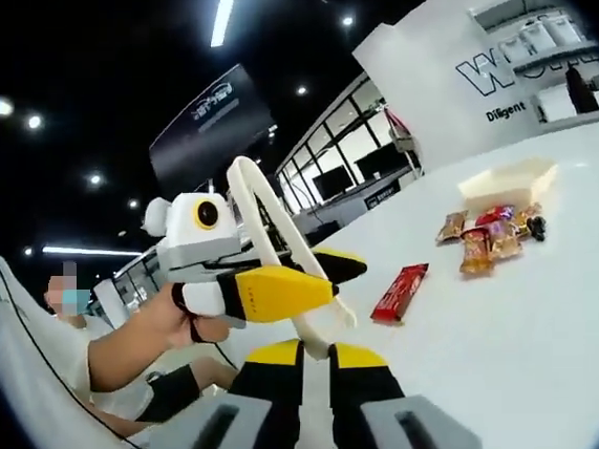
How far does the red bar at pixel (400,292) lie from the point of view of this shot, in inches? 7.7 inches
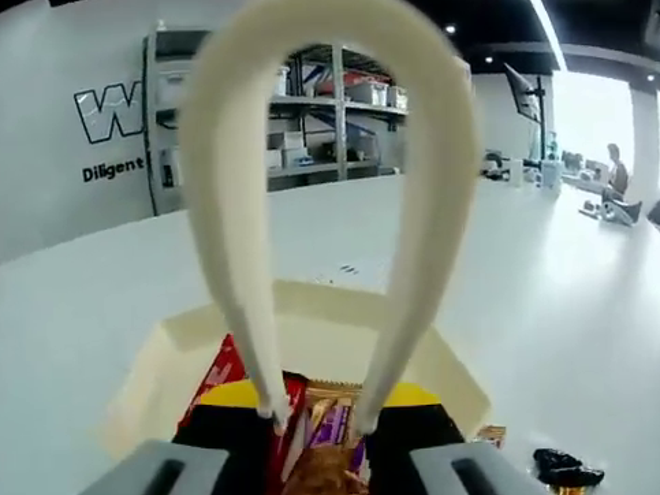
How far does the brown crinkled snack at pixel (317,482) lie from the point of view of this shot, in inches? 3.5 inches
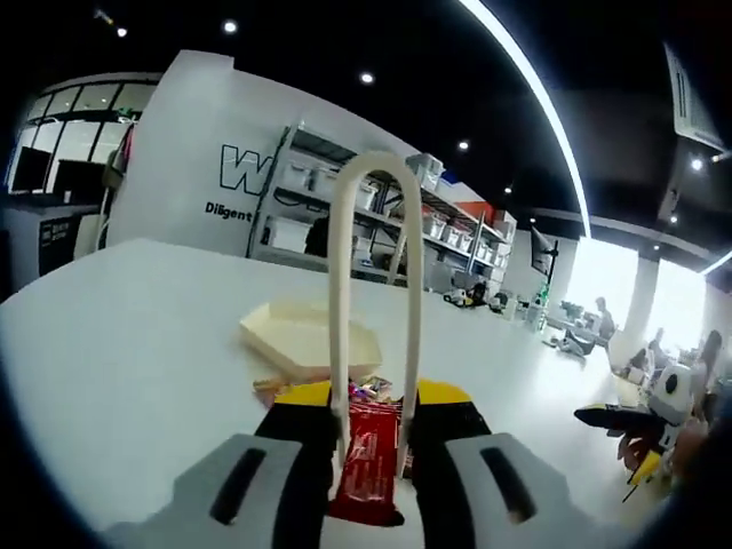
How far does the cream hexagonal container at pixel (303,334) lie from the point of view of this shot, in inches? 14.4 inches
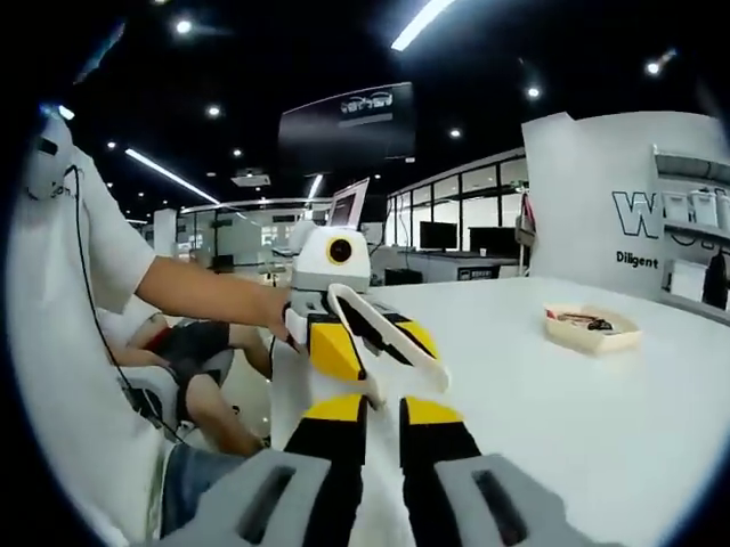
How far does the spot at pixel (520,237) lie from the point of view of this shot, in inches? 85.7 inches
